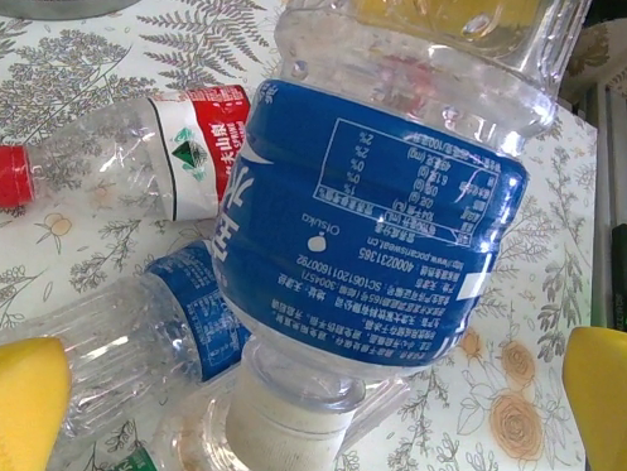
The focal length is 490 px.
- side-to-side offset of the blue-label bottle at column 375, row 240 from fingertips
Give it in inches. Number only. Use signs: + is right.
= +0.4
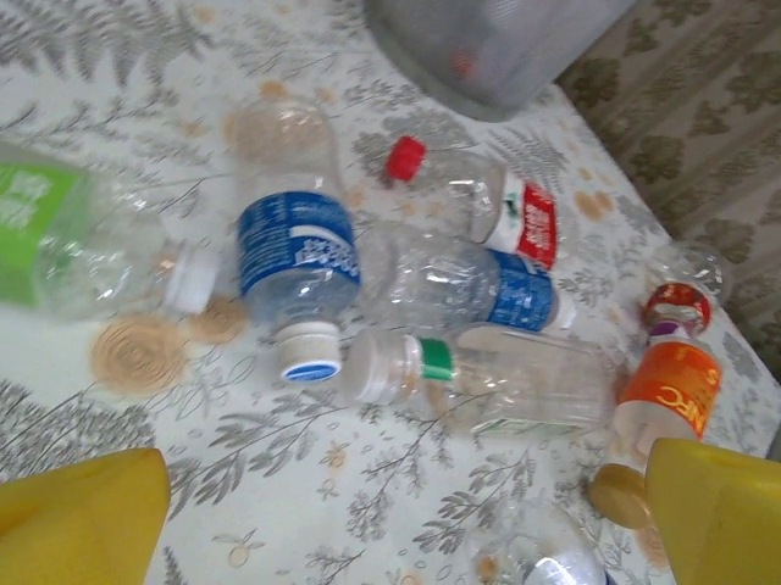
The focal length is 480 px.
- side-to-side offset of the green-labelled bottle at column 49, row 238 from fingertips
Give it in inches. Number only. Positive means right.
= -5.3
